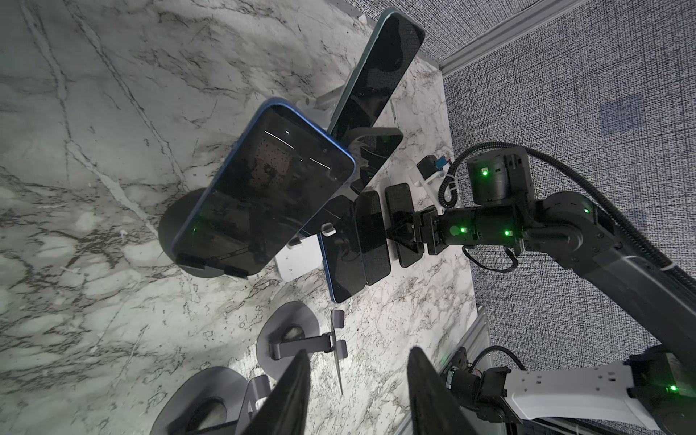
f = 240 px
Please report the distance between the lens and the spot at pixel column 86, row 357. 18.7cm.
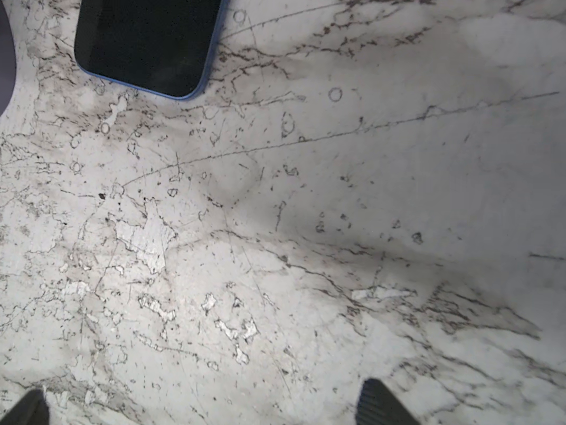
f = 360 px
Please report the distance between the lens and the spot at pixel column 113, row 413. 18.7cm.
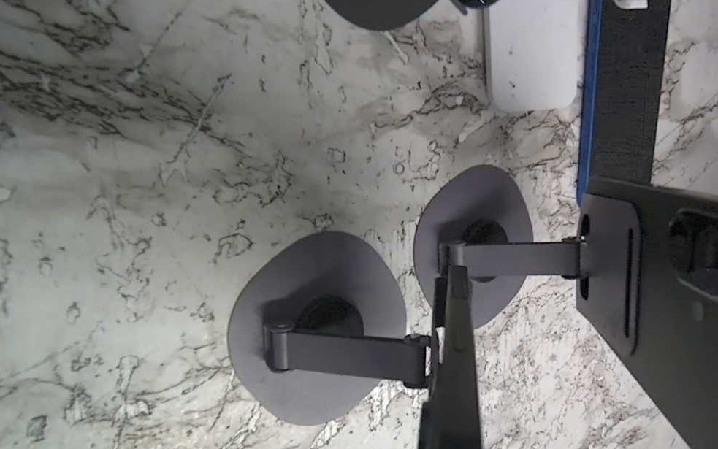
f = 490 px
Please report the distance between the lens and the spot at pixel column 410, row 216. 24.7cm.
